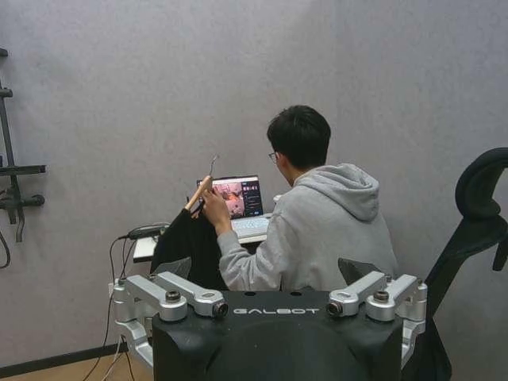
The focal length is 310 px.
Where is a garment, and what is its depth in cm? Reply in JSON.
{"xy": [329, 220], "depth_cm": 82.1}
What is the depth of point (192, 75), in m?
1.70
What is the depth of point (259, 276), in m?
0.84
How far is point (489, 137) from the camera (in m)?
1.08
